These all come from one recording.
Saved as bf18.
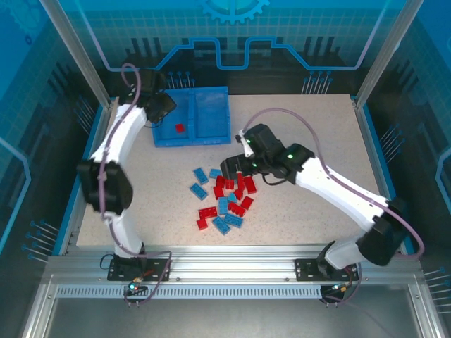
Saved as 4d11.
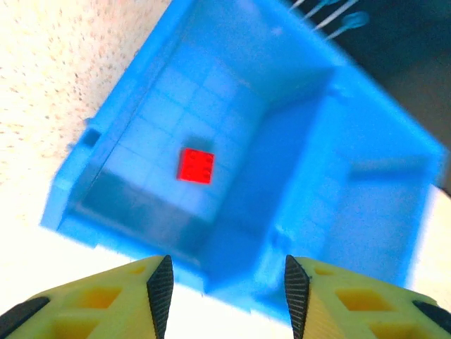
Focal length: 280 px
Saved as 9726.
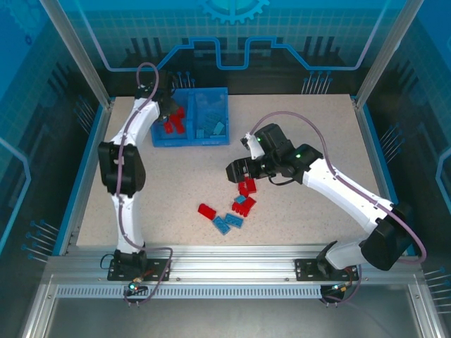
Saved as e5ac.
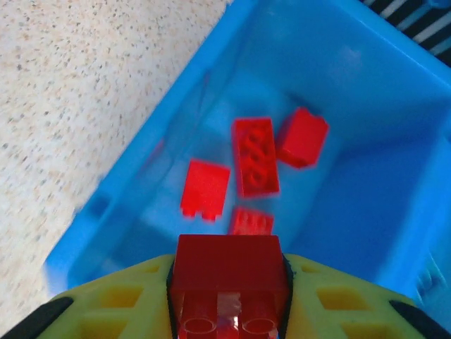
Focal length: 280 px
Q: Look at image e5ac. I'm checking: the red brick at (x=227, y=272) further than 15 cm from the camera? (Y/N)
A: N
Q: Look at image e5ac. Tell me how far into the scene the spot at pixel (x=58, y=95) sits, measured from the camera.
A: 22.8 cm
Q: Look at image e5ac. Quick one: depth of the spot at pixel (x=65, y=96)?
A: 22.9 cm
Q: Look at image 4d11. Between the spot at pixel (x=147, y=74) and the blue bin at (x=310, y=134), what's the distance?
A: 13.3 cm
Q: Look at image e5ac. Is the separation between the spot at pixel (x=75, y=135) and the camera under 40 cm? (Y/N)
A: Y
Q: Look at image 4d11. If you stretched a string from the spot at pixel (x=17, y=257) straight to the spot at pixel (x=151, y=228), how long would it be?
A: 11.3 cm
